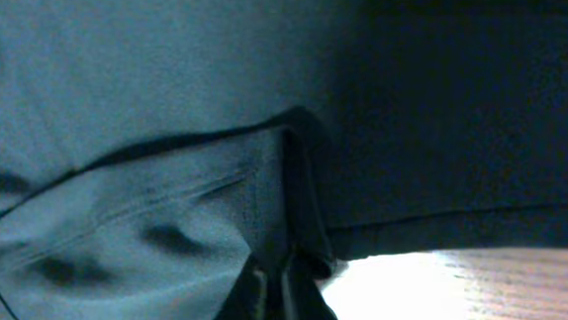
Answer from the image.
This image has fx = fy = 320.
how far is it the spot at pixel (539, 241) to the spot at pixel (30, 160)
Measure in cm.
18.6 cm or so.
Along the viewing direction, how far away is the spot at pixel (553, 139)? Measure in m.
Close to 0.079 m.
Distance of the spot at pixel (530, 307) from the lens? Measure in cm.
Close to 9.0 cm.
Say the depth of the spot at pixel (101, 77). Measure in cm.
That's 11.2 cm.
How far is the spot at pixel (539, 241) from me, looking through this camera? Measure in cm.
It's roughly 8.4 cm from the lens.
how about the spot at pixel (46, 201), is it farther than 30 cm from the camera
no
